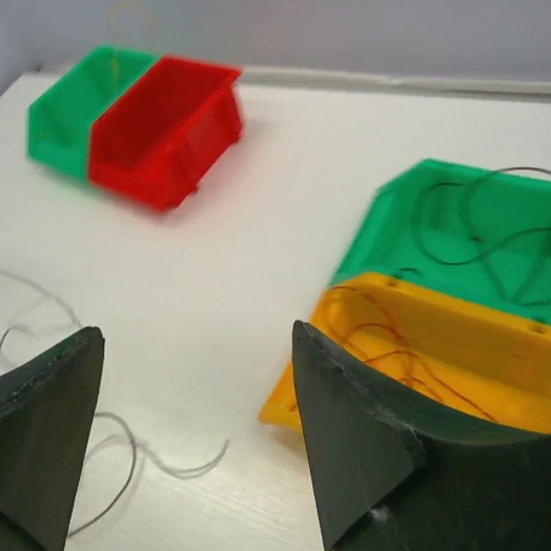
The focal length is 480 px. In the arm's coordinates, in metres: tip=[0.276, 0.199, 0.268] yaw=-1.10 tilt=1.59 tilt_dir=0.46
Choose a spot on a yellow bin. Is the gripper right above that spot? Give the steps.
Yellow bin: pixel (508, 369)
Where the gripper would land: (300, 525)
Error right in the image ≈ 0.157 m
Error up in the image ≈ 0.079 m
Image right, in the arm's axes = (cos(yaw), sin(yaw)) = (cos(-1.10), sin(-1.10)) = (0.454, -0.891)
Image up, in the arm's axes = (-sin(yaw), cos(yaw)) = (0.891, 0.454)
Move = error right × image right + error up × image up = 0.157 × (0.454, -0.891) + 0.079 × (0.891, 0.454) = (0.142, -0.104) m
New position = tip + move = (0.276, 0.199) + (0.142, -0.104) = (0.418, 0.095) m
Distance to move = √(0.142² + (-0.104)²) = 0.176 m
Lined up (within 0.02 m)? 0.176 ≥ 0.02, so no
